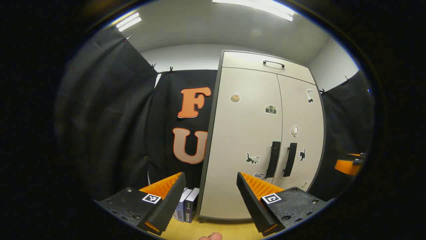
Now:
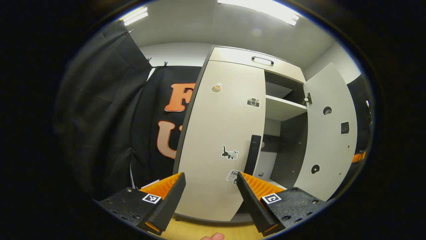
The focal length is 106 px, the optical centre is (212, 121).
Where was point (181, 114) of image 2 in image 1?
[195, 120]
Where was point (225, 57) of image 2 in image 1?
[237, 63]
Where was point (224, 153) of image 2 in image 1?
[248, 159]
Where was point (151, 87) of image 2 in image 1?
[160, 94]
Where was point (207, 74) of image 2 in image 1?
[223, 83]
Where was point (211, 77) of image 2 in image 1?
[227, 85]
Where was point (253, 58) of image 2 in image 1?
[264, 62]
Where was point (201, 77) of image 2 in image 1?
[218, 86]
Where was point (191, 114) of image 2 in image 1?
[214, 124]
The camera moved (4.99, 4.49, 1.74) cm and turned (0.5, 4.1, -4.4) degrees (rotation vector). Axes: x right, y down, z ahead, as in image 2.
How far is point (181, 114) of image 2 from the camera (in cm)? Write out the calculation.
Same point in image 1: (195, 120)
Lens distortion: small
Corrected for the turn = (195, 120) rotated by (-0.5, -4.1, 4.4) degrees = (187, 119)
Shift in x = 187 − 181 = 6 px, too small to triangulate
Estimated depth ≈ 82.8 cm
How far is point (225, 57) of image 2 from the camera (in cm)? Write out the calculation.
Same point in image 1: (237, 63)
Lens distortion: too large to triangulate
Estimated depth ≈ 42.5 cm
